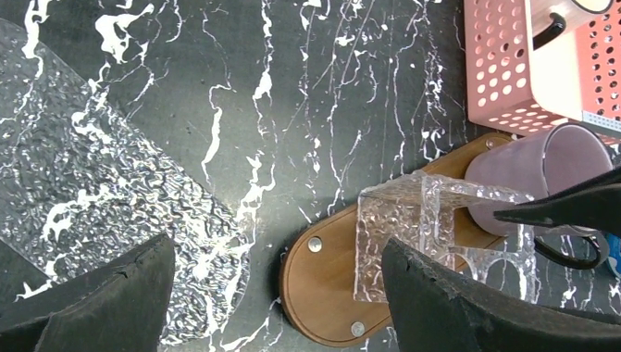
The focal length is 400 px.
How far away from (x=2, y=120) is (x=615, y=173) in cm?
38.4

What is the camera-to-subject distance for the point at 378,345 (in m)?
0.349

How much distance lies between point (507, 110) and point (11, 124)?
0.421 metres

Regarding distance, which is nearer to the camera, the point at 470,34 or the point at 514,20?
the point at 514,20

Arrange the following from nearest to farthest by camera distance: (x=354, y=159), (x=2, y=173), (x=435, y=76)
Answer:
(x=2, y=173) < (x=354, y=159) < (x=435, y=76)

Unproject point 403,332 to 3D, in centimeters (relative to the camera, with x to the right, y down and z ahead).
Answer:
(2.8, 4.8, 12.2)

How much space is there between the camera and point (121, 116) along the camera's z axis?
296 mm

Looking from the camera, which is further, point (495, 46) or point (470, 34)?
point (470, 34)

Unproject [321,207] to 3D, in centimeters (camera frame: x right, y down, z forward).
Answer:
(0.9, 2.8, 35.3)

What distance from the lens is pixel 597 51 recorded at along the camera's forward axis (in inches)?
20.77

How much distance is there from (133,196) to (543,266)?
43.3cm

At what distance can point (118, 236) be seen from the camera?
27.9 centimetres

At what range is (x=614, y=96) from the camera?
1.659 ft

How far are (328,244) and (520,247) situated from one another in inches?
5.48

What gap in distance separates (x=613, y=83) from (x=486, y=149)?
0.747ft

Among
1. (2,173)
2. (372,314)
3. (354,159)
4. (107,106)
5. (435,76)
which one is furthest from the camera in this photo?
(435,76)

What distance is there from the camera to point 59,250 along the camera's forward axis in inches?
10.27

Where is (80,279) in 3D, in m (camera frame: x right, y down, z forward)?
(-0.058, 0.026, 0.095)

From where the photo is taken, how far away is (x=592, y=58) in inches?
20.90

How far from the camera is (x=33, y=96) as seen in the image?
10.76 inches

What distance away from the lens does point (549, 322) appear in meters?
0.071

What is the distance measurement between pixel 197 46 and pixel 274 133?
0.096m

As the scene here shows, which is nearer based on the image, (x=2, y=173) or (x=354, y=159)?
(x=2, y=173)
